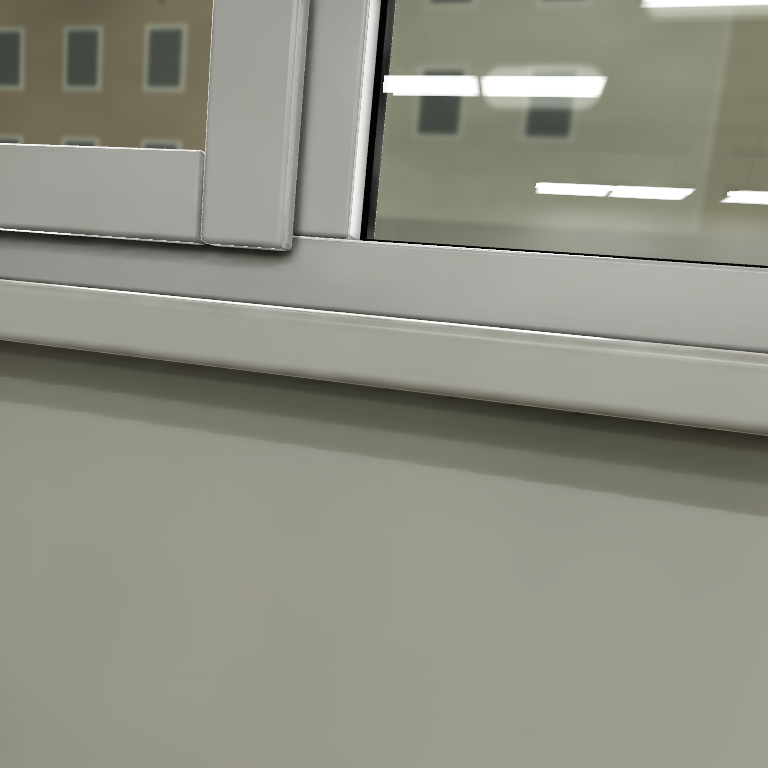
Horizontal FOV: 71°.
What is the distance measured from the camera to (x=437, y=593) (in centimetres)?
29.1

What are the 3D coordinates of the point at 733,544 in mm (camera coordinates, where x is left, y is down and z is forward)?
(-166, 76, 256)

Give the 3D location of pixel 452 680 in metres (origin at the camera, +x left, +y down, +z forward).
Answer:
(-0.037, 0.162, 0.294)

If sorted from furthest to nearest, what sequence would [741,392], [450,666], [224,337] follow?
1. [450,666]
2. [224,337]
3. [741,392]

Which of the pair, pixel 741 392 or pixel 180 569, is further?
pixel 180 569

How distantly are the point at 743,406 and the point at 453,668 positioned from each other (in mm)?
199

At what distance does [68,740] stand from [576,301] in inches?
17.26

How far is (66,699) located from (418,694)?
236 mm

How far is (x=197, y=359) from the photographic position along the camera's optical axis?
24.2 centimetres

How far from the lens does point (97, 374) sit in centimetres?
32.4

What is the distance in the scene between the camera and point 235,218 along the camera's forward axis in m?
0.361

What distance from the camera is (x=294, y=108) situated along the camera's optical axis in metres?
0.350

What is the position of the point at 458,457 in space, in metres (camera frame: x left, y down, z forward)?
(-0.039, 0.038, 0.281)

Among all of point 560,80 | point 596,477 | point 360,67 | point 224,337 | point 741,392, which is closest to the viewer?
point 741,392

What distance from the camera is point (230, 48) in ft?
1.149

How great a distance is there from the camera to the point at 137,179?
1.228ft

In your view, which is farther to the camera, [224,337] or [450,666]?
[450,666]

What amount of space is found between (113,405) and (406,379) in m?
0.200

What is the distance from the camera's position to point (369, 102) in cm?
37.9

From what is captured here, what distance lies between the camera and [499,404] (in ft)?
0.898

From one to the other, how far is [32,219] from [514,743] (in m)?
0.466

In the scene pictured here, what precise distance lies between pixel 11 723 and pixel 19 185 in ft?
1.238

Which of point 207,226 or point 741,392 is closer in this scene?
point 741,392
